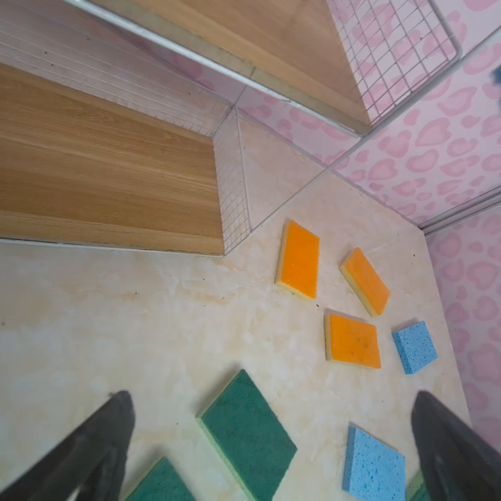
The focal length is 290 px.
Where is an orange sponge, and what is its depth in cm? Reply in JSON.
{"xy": [296, 277], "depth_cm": 45.6}
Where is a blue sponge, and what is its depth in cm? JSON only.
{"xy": [376, 464], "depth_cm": 42.6}
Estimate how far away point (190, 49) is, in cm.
15.2
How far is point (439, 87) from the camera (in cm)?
54.4
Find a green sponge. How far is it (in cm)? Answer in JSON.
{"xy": [244, 430], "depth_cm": 32.1}
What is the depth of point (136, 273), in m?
0.332
